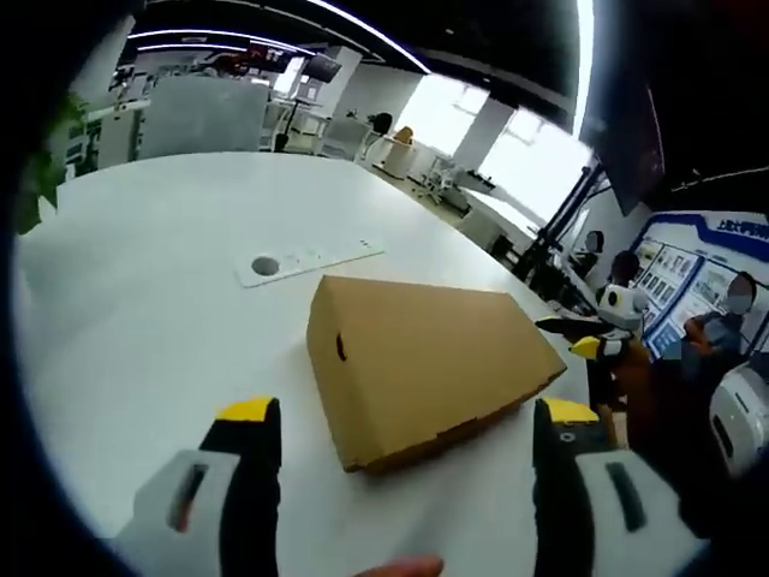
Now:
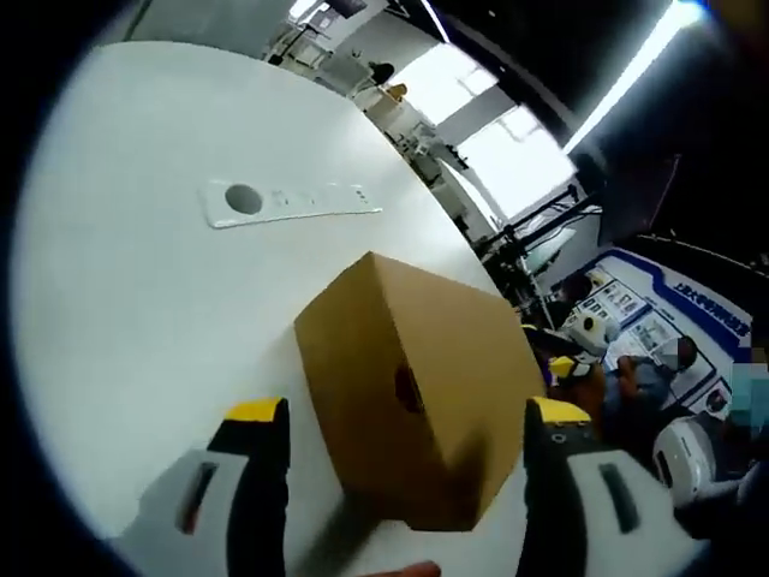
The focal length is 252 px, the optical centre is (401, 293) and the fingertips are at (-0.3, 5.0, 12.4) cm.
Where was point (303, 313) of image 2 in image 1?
[308, 328]
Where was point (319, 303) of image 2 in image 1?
[312, 319]
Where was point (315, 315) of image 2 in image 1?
[311, 328]
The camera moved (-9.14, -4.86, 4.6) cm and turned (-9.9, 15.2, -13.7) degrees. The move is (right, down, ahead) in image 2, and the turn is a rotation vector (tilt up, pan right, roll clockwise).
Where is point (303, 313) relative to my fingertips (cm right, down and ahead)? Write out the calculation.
Same point in image 1: (308, 328)
Lens distortion: small
Without the rotation = (308, 328) rotated by (9.9, -15.2, 13.7) degrees = (221, 251)
Shift in x = 221 - 303 = -82 px
Pixels from centre = 221 - 401 = -180 px
Depth = (focal length × move right - pixels from centre × move ahead) / shift = (252 × (-9.14) - (-180) × 4.6) / (-82) = (-2303.28 - (-828)) / (-82) = -1475.28 / (-82) = 18.0 cm
Right of the camera ≈ -7.3 cm
Down from the camera ≈ 1.5 cm
From the fingertips = (right, down, depth) - fingertips = (-7.3, 1.5, 18.0) - (-0.3, 5.0, 12.4) = (-7.0, -3.5, 5.6) cm
If I closed now, would that point be between the fingertips? no
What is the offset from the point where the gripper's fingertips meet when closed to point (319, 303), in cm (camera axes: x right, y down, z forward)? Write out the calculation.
Same point in image 1: (312, 319)
Lens distortion: small
Without the rotation = (312, 319) rotated by (9.9, -15.2, 13.7) degrees = (228, 242)
Shift in x = 228 - 319 = -91 px
Pixels from centre = 228 - 401 = -173 px
Depth = (focal length × move right - pixels from centre × move ahead) / shift = (252 × (-9.14) - (-173) × 4.6) / (-91) = (-2303.28 - (-795.8)) / (-91) = -1507.48 / (-91) = 16.6 cm
Right of the camera ≈ -5.6 cm
Down from the camera ≈ 0.7 cm
From the fingertips = (right, down, depth) - fingertips = (-5.6, 0.7, 16.6) - (-0.3, 5.0, 12.4) = (-5.3, -4.3, 4.2) cm
If I closed now, would that point be between the fingertips? no
